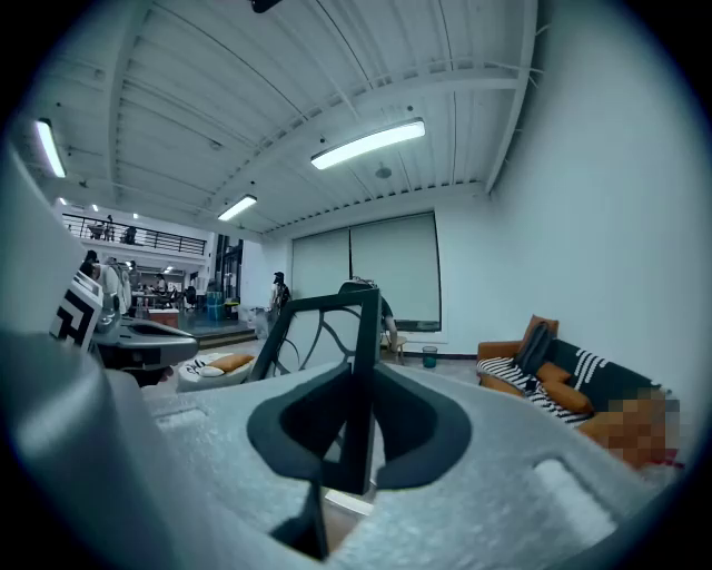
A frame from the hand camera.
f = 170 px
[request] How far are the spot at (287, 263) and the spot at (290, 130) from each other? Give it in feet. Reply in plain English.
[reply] They're about 10.5 feet apart.
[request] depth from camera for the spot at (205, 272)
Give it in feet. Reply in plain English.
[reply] It's roughly 21.2 feet from the lens.
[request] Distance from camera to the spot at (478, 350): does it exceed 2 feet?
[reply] yes
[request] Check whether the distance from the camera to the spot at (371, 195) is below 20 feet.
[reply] yes
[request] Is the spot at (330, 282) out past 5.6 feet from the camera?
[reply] yes
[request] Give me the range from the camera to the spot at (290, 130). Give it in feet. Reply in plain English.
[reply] 4.8 feet or so.
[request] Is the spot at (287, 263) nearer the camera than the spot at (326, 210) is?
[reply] no
